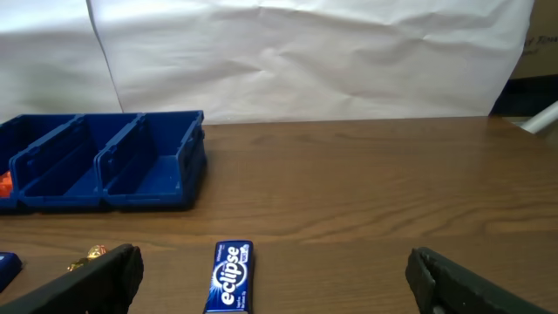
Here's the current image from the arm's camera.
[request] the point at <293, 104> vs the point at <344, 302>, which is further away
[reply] The farther one is the point at <293, 104>.
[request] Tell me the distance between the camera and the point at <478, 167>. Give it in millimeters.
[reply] Roughly 462 millimeters from the viewpoint.
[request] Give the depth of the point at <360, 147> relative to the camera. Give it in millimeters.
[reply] It's about 523 millimeters away.
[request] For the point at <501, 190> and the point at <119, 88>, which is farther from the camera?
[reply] The point at <119, 88> is more distant.
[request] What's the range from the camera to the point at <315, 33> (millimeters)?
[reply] Estimated at 538 millimeters.
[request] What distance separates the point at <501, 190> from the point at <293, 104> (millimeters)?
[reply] Somewhere around 388 millimeters.
